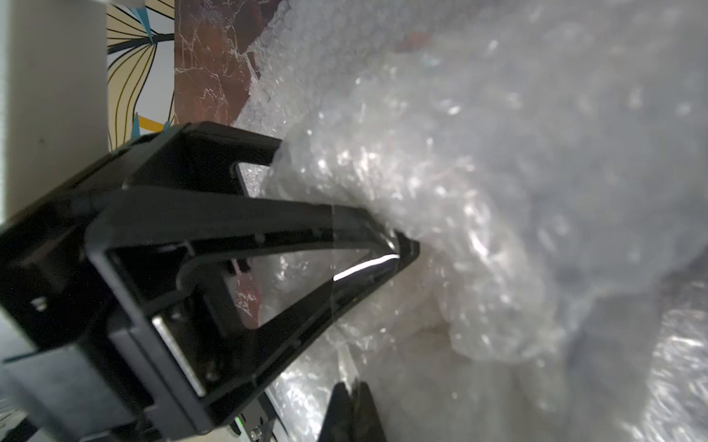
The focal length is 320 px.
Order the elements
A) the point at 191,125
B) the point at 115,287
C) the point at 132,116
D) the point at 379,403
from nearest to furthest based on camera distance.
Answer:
the point at 115,287
the point at 379,403
the point at 191,125
the point at 132,116

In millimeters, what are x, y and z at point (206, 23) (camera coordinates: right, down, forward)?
(-157, -197, 334)

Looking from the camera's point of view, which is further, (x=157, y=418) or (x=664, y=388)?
(x=664, y=388)

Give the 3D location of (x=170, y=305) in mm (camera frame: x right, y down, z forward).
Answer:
(-44, 19, 75)

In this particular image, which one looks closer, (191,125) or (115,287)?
(115,287)

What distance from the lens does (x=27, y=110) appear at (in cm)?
7.7

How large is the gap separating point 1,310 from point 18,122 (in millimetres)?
44

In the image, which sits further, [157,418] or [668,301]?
[668,301]

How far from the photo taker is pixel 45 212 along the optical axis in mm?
79

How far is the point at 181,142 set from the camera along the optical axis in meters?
0.122

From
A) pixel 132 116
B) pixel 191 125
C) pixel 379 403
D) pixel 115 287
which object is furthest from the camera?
pixel 132 116

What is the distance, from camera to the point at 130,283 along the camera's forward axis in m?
0.069

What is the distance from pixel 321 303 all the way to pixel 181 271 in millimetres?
40

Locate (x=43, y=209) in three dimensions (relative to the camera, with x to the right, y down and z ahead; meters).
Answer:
(-0.079, -0.003, 0.079)

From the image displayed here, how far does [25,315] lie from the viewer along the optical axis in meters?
0.063

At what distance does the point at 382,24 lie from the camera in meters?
0.173

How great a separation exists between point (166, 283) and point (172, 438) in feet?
0.158

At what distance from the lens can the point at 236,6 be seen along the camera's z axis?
286 millimetres

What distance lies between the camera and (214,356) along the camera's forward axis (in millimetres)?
91

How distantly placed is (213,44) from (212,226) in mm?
333

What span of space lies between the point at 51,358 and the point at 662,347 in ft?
0.572

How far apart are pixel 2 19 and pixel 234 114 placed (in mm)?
263

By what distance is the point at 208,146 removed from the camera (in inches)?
4.98
